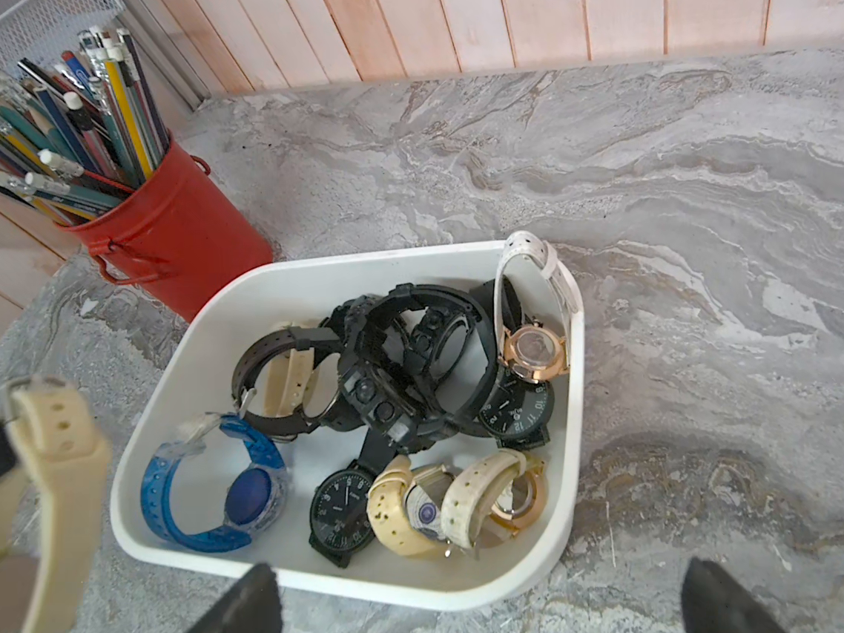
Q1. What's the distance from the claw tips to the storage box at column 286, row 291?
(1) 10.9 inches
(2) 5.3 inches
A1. 1

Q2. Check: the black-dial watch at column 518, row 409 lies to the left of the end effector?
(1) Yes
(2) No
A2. 2

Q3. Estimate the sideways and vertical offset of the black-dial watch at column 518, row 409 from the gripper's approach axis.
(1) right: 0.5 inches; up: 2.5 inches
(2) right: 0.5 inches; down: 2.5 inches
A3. 2

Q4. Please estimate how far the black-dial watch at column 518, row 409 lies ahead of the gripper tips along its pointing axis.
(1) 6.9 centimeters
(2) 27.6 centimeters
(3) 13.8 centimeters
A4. 3

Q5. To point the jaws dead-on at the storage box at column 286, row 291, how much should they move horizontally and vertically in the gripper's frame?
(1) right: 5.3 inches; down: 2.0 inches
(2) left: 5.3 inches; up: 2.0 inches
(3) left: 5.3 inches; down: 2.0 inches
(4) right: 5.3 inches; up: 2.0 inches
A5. 3

